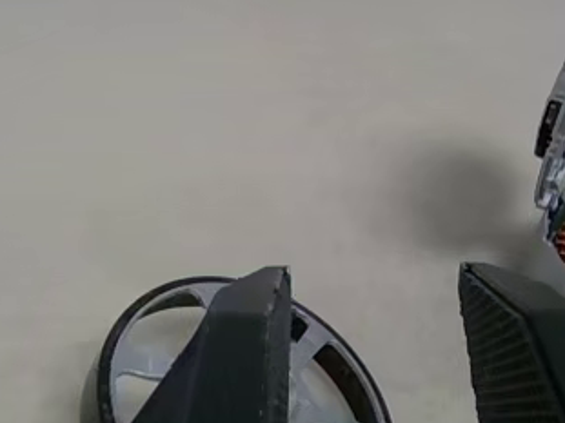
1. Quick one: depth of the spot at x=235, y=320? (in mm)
79 mm
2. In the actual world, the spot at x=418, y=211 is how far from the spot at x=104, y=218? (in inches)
4.8 in
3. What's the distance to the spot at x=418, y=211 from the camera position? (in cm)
29.1 cm
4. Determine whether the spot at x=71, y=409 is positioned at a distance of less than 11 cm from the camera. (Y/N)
N
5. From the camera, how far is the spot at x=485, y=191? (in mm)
307 mm
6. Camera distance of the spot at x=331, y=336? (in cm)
20.4 cm
